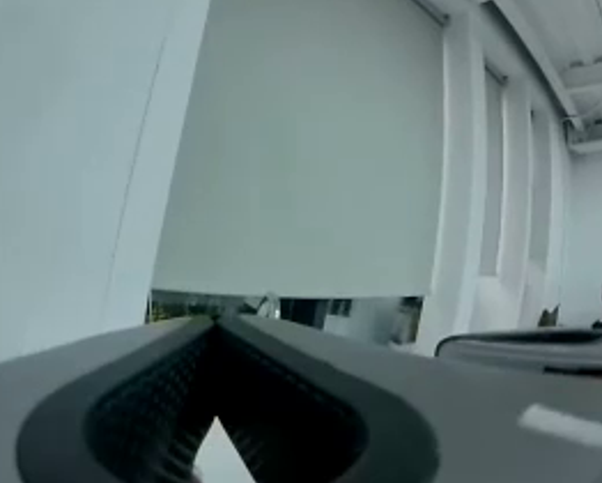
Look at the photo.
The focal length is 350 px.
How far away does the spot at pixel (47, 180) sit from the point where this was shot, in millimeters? about 545 mm
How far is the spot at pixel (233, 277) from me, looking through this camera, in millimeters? about 1063 mm
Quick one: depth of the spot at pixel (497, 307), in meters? about 2.705 m
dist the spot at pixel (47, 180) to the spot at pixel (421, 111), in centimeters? about 174.1 cm
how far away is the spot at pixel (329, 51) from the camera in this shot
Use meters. about 1.237 m
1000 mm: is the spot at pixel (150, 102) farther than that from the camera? nope
